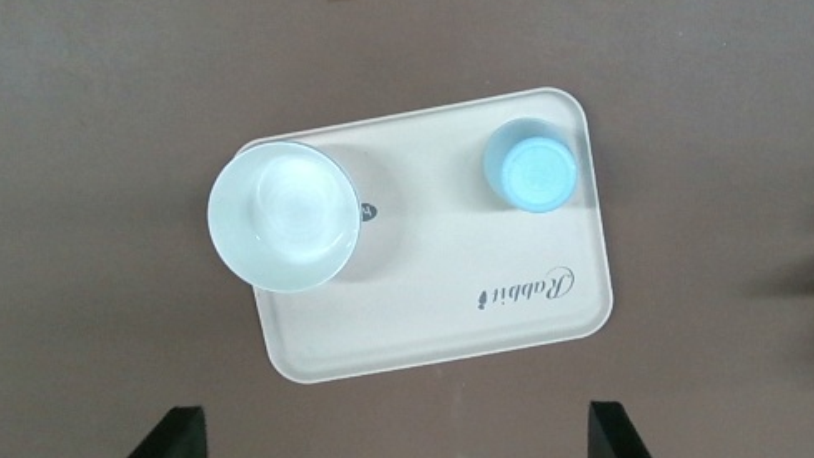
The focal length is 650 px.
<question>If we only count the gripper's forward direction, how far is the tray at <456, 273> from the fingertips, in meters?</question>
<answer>~0.397 m</answer>
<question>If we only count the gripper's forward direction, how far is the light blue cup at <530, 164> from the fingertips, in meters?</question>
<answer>~0.288 m</answer>
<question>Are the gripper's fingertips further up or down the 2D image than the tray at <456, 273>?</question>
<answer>down</answer>
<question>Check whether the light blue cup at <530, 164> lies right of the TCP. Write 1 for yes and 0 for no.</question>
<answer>1</answer>
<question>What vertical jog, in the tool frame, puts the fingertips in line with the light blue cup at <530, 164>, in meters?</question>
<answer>0.043 m up</answer>
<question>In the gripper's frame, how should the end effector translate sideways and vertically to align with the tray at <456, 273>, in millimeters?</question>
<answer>23 mm right; 62 mm down</answer>
